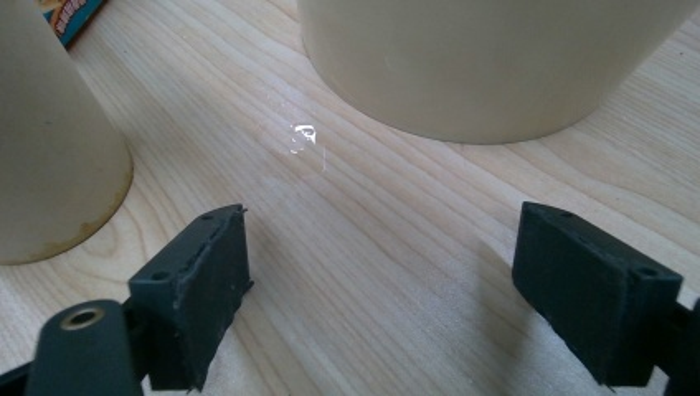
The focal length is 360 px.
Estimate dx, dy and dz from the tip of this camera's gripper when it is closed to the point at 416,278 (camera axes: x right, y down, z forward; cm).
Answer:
(1.1, 1.4, -0.9)

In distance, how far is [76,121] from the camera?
93 millimetres

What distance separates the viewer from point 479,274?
0.103 metres

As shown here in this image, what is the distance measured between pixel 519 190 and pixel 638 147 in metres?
0.050

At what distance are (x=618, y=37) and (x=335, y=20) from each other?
0.075 m

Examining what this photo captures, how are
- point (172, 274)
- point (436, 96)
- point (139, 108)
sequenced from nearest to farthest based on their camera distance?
point (172, 274), point (436, 96), point (139, 108)

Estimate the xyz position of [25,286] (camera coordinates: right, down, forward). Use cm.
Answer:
(-9.2, 2.5, 10.1)

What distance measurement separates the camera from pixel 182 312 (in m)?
0.059

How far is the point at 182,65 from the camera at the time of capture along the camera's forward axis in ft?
0.478

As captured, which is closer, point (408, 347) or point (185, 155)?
point (408, 347)

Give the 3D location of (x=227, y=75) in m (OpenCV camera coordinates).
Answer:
(-0.048, -0.050, 0.142)

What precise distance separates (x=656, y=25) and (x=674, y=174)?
0.185 ft

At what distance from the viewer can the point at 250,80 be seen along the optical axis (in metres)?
0.141

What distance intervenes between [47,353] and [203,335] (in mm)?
23

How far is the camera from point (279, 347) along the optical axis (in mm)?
94

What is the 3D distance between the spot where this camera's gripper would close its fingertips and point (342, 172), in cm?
2.2

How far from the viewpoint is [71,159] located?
93 millimetres

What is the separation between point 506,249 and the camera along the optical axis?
10.7cm

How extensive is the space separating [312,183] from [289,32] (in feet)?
0.258

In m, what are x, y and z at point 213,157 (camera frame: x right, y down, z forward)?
(-0.046, -0.014, 0.123)

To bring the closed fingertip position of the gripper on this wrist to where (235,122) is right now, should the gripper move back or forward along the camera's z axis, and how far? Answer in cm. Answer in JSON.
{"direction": "forward", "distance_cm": 1.8}

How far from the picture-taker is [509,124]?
0.381 ft

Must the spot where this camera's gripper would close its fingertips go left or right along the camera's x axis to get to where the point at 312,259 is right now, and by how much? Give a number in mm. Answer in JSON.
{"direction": "left", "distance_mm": 20}

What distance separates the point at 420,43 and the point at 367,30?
0.053 feet

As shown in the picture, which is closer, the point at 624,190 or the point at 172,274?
the point at 172,274

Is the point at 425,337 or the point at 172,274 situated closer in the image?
the point at 172,274

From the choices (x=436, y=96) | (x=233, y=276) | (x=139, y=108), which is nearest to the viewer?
(x=233, y=276)
